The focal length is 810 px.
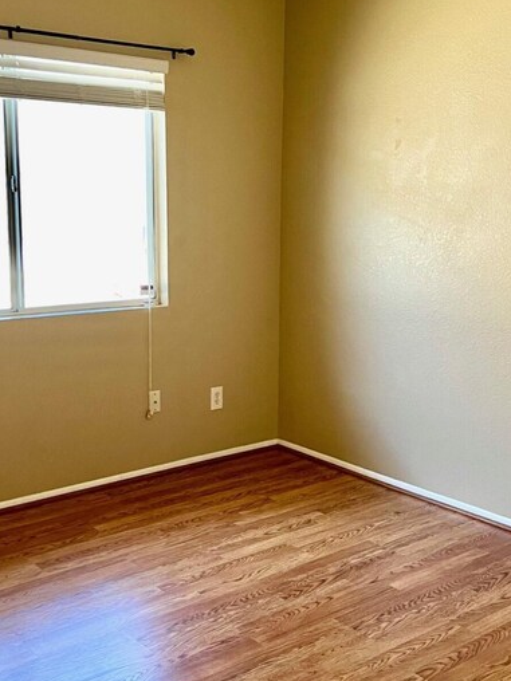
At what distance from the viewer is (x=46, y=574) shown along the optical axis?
9.84 feet

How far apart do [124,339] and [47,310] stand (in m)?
0.40

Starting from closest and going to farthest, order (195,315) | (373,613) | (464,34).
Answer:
(373,613)
(464,34)
(195,315)

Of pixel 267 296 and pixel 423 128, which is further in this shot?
pixel 267 296

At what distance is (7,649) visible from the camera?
2501mm

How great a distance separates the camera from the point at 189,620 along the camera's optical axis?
268cm

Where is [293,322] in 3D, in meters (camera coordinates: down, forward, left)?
(-0.10, 4.38, -0.20)

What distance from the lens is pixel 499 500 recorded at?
347 cm

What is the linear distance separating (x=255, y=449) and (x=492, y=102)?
220cm

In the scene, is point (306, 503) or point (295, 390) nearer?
point (306, 503)

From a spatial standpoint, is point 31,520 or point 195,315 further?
point 195,315

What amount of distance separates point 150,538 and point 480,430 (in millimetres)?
1468

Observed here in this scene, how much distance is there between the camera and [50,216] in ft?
11.7

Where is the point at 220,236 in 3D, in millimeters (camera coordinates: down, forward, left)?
(-529, 4111, 177)

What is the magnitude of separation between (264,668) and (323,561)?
2.50 feet

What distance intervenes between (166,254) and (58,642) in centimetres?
194

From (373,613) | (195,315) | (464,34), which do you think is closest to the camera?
(373,613)

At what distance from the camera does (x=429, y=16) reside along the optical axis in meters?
3.47

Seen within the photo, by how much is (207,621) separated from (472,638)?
85 cm

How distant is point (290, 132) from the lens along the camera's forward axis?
4.23m

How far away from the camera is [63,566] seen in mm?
3064

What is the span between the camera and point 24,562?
10.1 ft

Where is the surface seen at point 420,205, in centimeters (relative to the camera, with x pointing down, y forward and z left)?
(-60, 361, -74)
